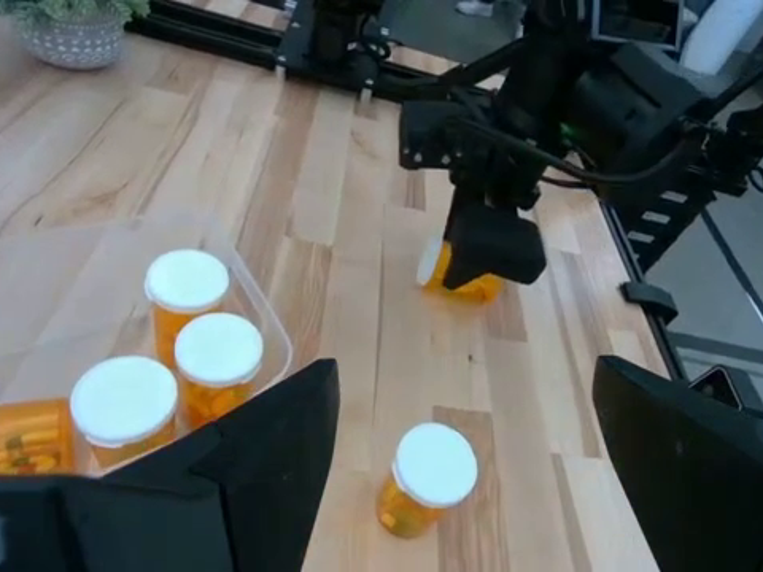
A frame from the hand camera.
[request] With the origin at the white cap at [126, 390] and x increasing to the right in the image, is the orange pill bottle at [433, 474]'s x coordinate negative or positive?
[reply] positive
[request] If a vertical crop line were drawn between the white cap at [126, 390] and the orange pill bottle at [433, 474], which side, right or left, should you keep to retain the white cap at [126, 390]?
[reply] left
